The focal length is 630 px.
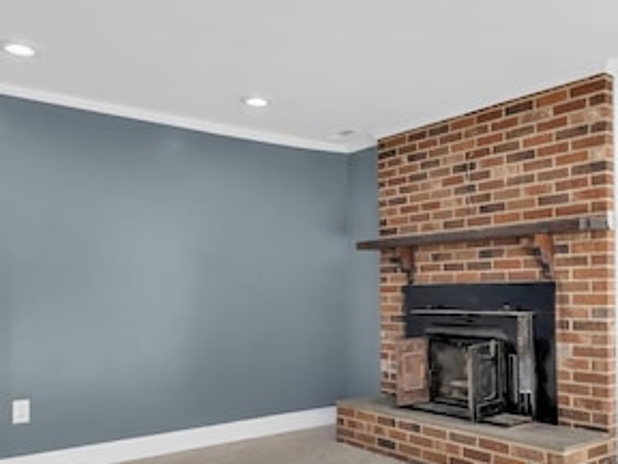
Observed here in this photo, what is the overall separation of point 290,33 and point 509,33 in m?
0.99

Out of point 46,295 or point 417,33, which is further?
point 46,295

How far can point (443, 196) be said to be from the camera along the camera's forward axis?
13.7 feet

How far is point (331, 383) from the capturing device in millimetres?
4821

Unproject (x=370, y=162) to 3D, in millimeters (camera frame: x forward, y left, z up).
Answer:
(4939, -496, 525)

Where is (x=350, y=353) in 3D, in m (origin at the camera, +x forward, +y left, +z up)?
(4.91, -0.35, -0.98)

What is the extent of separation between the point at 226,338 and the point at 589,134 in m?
2.64

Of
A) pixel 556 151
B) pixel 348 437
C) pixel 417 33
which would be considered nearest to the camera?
pixel 417 33

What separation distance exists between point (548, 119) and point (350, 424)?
2.28m

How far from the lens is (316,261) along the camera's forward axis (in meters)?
4.87

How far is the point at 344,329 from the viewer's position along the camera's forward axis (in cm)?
495

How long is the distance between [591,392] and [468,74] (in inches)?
72.1

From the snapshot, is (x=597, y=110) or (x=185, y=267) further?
(x=185, y=267)

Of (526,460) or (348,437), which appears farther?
(348,437)

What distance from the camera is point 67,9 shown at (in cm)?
275

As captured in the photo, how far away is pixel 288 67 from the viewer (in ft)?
11.1

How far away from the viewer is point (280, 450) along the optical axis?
13.2ft

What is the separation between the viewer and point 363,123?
4.43m

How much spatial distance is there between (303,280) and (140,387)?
1.44 meters

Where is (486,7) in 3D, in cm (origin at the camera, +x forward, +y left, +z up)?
(264, -74, 91)

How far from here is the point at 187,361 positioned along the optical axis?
165 inches

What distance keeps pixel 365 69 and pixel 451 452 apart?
2.13m

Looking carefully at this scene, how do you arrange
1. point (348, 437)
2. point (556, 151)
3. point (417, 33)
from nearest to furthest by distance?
point (417, 33)
point (556, 151)
point (348, 437)
